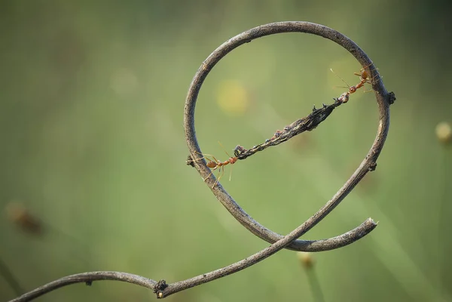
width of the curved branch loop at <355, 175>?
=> About 5.3 cm.
